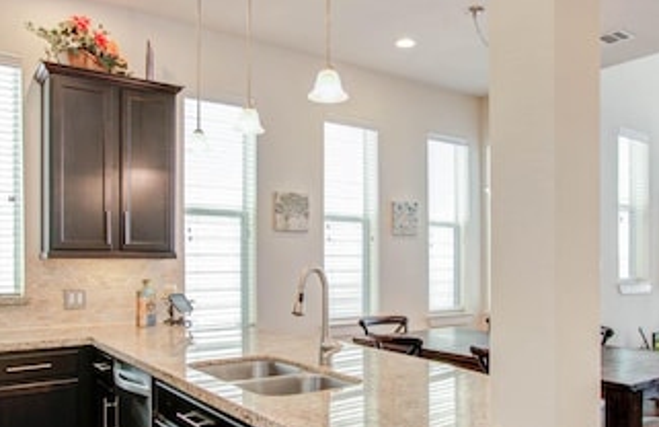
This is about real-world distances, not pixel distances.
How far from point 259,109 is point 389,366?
2.83 meters

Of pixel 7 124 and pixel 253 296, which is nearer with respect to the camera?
pixel 7 124

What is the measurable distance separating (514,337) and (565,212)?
1.05ft

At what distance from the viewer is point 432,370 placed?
2.30m

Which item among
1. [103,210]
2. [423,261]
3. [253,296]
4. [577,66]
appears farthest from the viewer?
[423,261]

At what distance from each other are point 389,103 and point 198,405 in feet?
13.1

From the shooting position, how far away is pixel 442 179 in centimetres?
589

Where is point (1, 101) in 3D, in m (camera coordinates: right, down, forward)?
(-2.03, -0.68, 3.68)

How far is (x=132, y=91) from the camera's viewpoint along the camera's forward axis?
378cm

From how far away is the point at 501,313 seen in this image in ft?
4.57

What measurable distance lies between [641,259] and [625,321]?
2.54 feet

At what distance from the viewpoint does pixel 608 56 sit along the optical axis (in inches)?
198

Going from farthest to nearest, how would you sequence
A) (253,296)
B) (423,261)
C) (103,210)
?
(423,261) > (253,296) > (103,210)

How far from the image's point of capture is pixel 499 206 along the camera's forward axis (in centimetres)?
142

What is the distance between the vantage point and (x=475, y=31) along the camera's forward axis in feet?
14.8

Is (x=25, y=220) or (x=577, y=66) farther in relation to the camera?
(x=25, y=220)

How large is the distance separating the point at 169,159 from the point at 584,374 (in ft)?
10.3

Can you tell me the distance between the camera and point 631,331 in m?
6.09

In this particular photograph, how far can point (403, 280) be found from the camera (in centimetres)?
543

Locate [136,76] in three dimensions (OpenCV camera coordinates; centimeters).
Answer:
(-130, -90, 401)

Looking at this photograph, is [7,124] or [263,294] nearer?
[7,124]

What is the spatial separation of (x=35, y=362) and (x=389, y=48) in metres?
3.50

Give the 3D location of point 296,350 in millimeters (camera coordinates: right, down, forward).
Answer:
(-160, 684, 2815)
